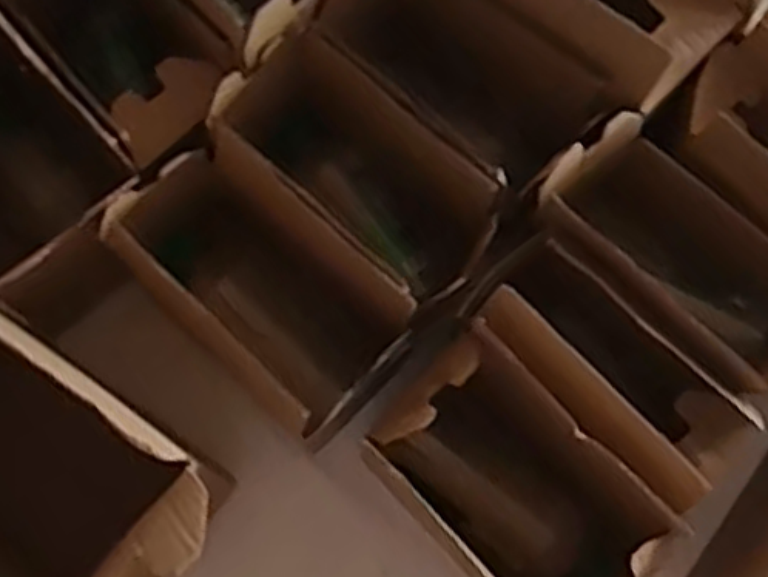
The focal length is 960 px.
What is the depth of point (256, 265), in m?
0.666
